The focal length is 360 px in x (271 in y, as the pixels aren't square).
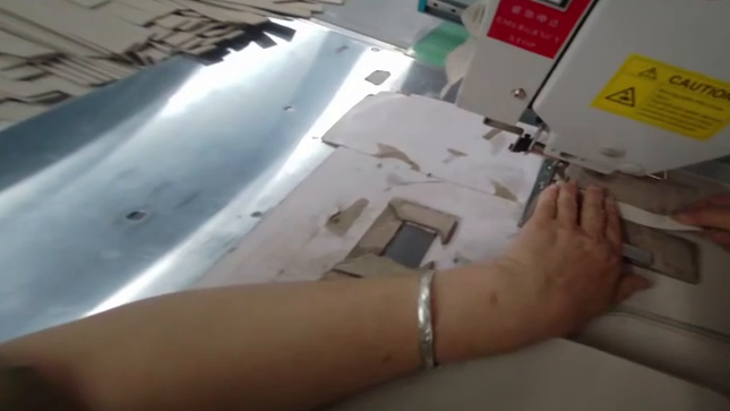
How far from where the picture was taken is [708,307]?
245 millimetres

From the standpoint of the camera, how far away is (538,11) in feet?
0.394

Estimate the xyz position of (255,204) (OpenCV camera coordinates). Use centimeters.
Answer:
(-7.5, -0.5, 31.7)

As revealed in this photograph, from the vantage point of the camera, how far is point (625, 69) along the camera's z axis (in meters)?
0.119

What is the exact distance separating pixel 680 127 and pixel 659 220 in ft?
0.616

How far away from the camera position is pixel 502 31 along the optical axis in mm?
139

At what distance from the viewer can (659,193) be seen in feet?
0.947

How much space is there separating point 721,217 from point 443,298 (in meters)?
0.238

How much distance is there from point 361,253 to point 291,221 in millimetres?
59

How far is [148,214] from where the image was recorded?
0.316m

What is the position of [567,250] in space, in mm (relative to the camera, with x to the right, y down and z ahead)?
(127, 43, 222)

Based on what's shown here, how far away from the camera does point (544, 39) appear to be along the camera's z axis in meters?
0.131

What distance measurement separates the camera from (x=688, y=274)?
0.841ft

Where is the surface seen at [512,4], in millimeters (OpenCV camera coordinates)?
(57, -112, 124)

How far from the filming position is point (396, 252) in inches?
11.48
